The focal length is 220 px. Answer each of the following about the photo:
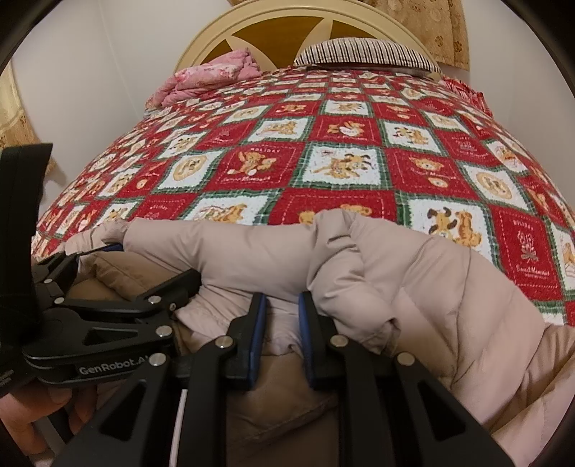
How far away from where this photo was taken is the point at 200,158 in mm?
253

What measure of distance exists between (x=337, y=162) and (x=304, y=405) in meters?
0.19

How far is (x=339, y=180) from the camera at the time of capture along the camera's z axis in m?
0.17

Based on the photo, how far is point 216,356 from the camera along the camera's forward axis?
6.7 centimetres

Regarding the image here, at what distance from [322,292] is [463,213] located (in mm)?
134

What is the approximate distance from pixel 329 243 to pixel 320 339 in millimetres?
48

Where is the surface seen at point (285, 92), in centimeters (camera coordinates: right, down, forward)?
(1.0, -36.0, 43.1)

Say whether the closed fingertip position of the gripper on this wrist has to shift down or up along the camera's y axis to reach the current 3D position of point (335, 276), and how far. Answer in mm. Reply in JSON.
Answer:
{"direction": "up", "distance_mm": 22}

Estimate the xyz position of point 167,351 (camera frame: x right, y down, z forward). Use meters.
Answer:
(-0.050, 0.047, 0.079)

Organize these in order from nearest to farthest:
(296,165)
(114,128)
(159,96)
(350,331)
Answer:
(350,331) < (296,165) < (159,96) < (114,128)

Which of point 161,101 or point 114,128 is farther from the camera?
point 114,128

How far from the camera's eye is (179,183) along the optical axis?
22.1 cm

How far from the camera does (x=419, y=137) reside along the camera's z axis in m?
0.21

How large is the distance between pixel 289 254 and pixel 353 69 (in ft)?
3.02

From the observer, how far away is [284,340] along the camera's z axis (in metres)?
0.10

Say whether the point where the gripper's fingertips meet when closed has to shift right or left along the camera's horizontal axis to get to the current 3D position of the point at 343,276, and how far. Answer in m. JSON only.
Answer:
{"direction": "right", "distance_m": 0.026}

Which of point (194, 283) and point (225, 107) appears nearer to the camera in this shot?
point (194, 283)

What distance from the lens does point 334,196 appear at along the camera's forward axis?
0.531 feet

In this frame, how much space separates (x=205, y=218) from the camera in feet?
0.56

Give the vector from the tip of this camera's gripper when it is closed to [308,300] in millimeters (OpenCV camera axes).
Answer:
(12, -10, -27)

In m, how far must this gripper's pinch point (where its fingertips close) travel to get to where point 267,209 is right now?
0.07

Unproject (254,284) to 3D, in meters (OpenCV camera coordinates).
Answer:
(-0.014, 0.021, 0.116)

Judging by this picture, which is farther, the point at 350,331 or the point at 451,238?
the point at 451,238

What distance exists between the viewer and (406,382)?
0.172ft

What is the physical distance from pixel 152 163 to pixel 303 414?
1.213ft

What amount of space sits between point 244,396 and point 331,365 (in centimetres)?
4.0

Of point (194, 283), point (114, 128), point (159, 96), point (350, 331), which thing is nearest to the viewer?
point (350, 331)
